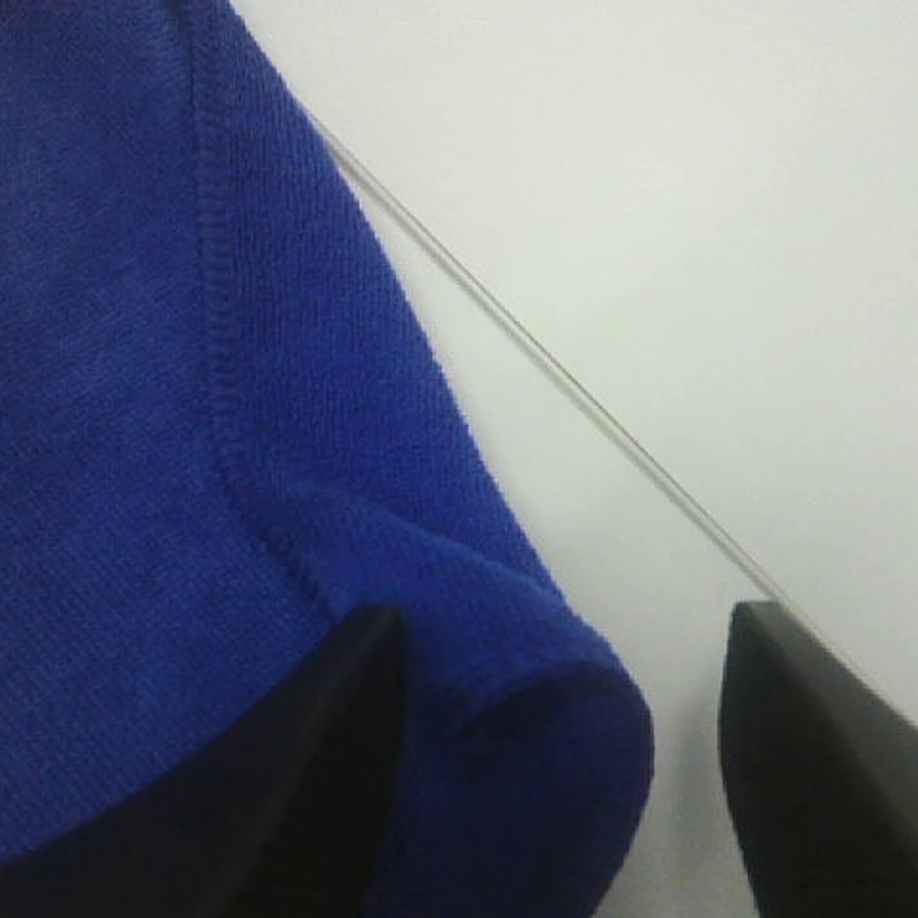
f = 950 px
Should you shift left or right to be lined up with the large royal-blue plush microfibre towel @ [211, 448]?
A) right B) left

B

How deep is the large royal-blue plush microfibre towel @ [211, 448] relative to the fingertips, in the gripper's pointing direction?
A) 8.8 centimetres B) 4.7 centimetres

B

